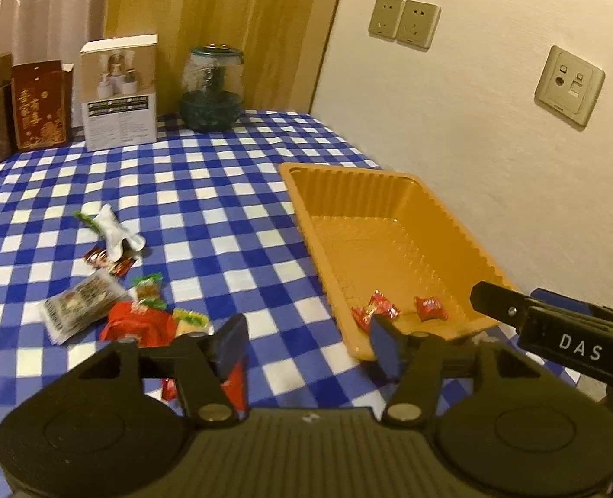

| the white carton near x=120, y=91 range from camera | 41.4 cm |
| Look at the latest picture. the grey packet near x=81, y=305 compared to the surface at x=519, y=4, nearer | the grey packet near x=81, y=305 |
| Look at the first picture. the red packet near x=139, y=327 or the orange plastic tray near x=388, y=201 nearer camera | the red packet |
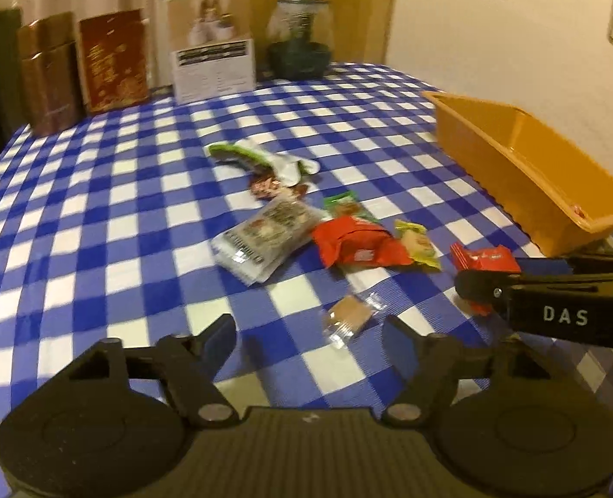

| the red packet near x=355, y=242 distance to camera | 21.0 cm |
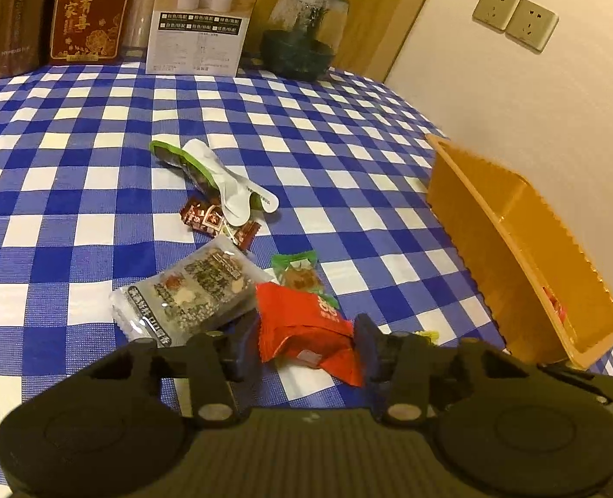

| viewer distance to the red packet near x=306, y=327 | 14.1 cm |
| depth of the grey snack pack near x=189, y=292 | 15.2 cm |
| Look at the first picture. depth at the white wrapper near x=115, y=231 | 30.1 cm |
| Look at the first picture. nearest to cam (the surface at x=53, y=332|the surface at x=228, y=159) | the surface at x=53, y=332 |
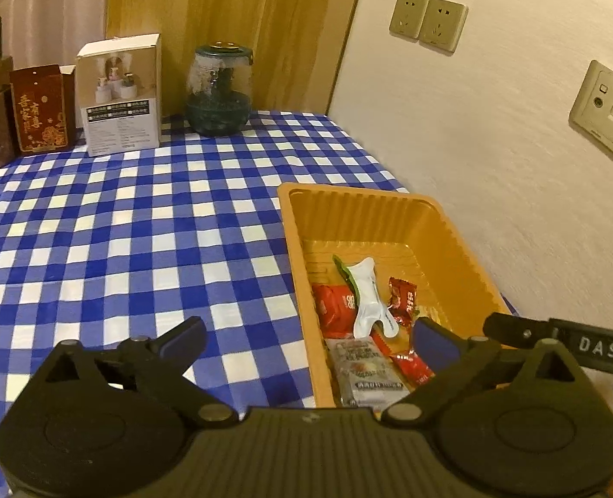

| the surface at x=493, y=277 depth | 40.2 cm |
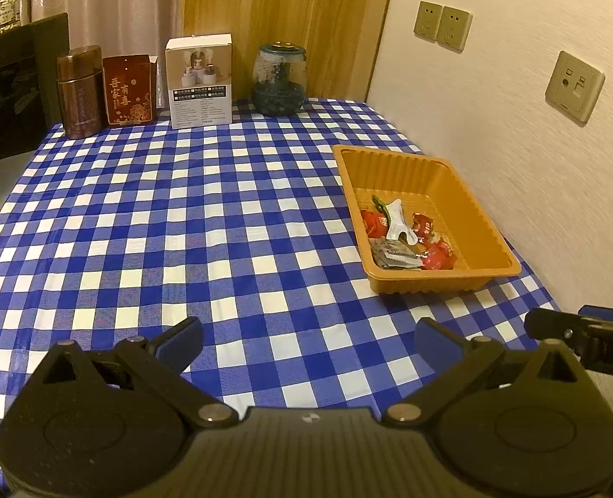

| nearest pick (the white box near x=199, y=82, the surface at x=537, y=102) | the surface at x=537, y=102 |
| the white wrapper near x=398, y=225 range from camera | 42.9 cm |
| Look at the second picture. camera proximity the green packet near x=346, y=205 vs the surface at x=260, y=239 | the surface at x=260, y=239 |
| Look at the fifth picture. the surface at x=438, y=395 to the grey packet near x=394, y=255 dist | 26.1 cm |
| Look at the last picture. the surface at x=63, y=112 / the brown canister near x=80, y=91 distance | 6.7 cm |
